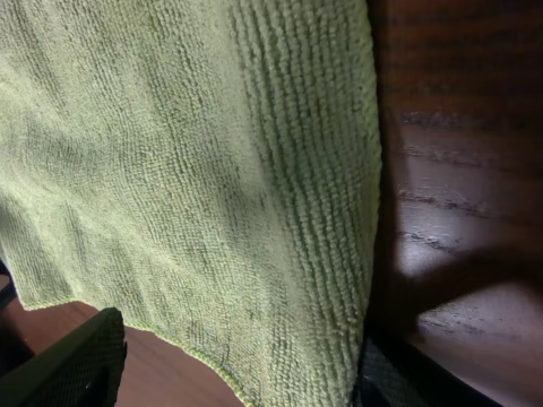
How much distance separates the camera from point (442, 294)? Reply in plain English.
Point (442, 294) has a depth from the camera of 81 mm.
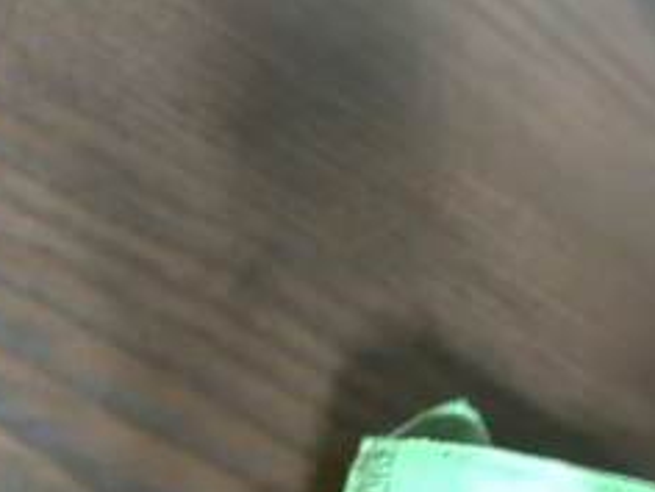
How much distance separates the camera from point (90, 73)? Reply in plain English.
Point (90, 73) has a depth from the camera of 258 mm.
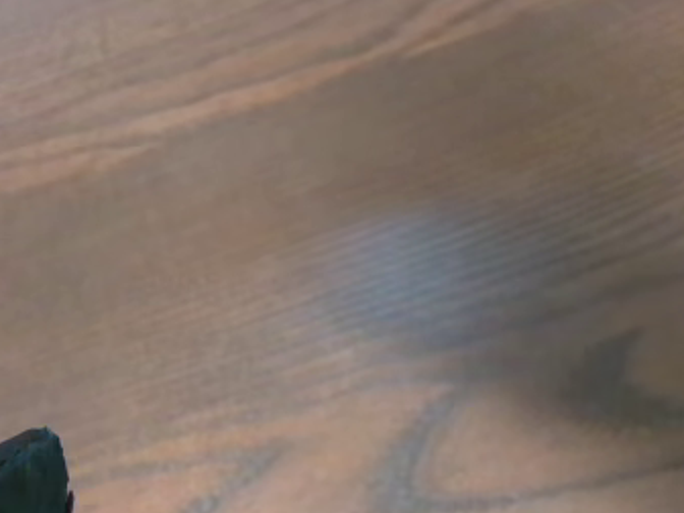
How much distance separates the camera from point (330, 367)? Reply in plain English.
Point (330, 367) has a depth from the camera of 297 mm.
